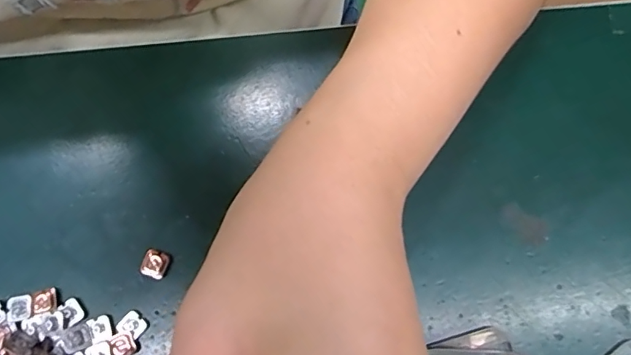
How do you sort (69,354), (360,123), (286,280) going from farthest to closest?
(69,354)
(360,123)
(286,280)

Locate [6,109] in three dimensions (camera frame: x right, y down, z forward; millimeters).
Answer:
(-141, -31, 220)

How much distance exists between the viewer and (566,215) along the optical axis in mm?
211

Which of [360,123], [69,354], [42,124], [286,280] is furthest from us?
[42,124]

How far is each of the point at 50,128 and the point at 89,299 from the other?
3.16 inches

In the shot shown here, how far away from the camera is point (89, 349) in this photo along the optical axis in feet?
0.645

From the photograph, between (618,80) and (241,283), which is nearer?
(241,283)

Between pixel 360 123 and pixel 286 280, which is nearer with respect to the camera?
pixel 286 280

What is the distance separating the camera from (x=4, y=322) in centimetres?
19.7

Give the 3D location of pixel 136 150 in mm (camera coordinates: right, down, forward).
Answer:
(-82, -13, 222)

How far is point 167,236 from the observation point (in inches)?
8.28

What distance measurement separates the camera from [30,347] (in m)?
0.195

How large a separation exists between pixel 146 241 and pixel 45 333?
5.3cm

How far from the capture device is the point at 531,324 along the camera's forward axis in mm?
202

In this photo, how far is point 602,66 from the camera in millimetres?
225

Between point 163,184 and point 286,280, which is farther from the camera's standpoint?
point 163,184

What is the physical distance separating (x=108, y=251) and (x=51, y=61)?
94 millimetres

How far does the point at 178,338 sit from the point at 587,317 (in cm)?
16.8

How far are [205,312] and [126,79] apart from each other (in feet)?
0.482

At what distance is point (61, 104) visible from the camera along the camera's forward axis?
22.3 cm

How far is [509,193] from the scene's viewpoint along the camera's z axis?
212mm

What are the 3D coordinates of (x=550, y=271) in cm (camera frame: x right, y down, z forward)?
(10.0, 4.0, 20.4)

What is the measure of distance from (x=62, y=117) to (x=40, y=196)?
37mm
